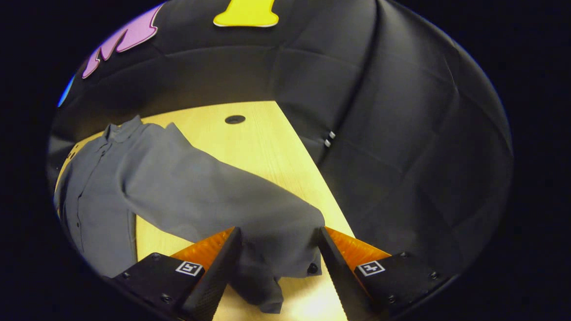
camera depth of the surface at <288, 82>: 46.6 centimeters
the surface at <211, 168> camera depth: 22.3 centimeters
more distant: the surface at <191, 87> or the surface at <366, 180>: The surface at <366, 180>
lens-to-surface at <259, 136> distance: 32.2 centimeters
